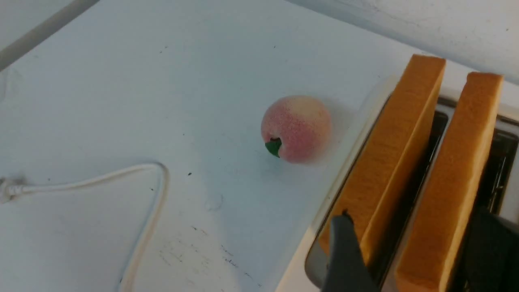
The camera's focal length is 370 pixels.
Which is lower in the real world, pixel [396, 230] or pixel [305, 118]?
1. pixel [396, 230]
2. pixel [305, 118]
2
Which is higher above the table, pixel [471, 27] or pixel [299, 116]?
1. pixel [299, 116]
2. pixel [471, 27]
1
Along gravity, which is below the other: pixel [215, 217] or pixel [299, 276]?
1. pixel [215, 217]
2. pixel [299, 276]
1
